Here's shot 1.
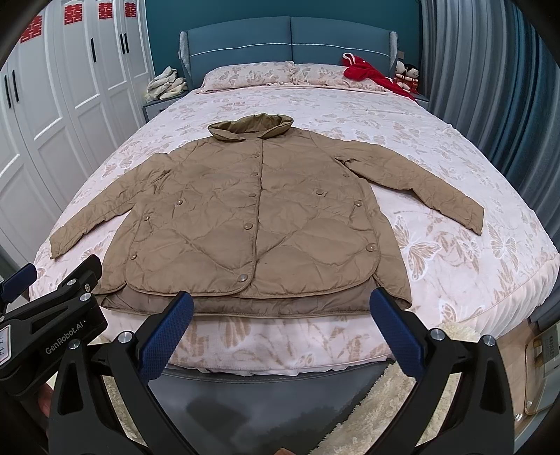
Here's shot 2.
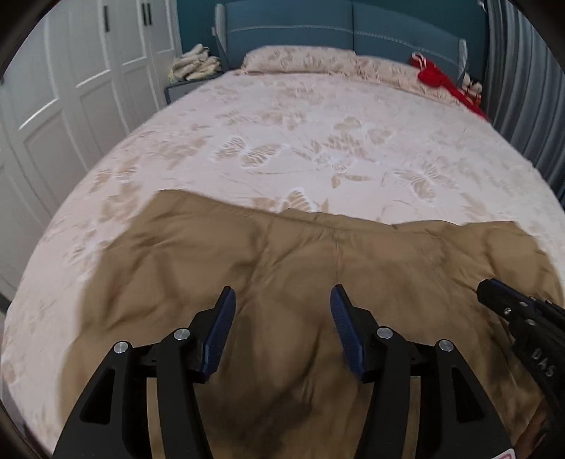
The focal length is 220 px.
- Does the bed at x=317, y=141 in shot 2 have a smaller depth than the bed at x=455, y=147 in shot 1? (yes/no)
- yes
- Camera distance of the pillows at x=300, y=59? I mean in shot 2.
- 36 in
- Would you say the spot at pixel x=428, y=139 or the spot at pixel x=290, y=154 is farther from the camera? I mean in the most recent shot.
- the spot at pixel x=428, y=139
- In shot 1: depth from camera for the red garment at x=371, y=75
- 48 in
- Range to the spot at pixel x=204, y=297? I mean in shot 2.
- 6 in
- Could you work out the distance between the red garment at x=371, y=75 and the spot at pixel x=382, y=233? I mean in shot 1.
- 61 in
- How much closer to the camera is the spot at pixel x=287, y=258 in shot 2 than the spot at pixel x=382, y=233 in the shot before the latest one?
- 6 in
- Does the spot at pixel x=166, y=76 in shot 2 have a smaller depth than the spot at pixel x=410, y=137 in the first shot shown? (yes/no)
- no
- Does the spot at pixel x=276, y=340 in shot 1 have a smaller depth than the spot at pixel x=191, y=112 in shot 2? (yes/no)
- yes
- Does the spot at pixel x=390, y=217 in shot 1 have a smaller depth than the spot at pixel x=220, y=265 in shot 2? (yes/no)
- no
